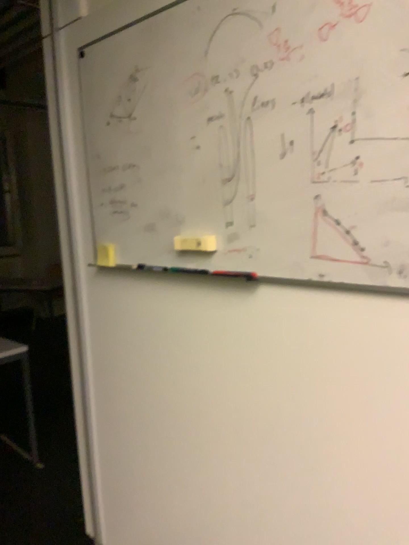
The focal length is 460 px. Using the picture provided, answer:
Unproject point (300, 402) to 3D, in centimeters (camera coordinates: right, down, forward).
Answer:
(25, 35, 117)

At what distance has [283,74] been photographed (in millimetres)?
1062

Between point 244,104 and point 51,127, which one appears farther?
point 51,127

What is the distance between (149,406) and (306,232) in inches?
35.0

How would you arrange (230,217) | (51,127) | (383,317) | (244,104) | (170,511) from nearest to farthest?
(383,317)
(244,104)
(230,217)
(170,511)
(51,127)

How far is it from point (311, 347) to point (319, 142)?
0.49 meters

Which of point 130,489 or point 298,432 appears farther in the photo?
point 130,489

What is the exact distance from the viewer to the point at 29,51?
2.48 metres

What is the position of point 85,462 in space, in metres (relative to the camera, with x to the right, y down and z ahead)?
(-0.50, 0.82, 1.93)

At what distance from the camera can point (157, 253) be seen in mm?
1450

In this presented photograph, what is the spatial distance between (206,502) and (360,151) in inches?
46.1

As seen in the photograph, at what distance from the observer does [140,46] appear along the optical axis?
4.53ft

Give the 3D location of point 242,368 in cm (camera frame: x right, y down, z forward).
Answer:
(11, 29, 129)

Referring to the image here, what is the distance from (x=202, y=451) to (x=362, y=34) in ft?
4.01

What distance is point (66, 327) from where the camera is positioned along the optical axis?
1.84 meters

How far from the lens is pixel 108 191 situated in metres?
1.59

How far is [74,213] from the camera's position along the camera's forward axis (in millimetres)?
1695

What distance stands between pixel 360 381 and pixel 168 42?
1.04 meters

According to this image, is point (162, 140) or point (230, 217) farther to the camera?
point (162, 140)

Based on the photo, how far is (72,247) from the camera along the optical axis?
1.73 m

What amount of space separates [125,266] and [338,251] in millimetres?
790

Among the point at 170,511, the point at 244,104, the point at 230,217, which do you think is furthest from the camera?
the point at 170,511

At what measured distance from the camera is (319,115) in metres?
1.01
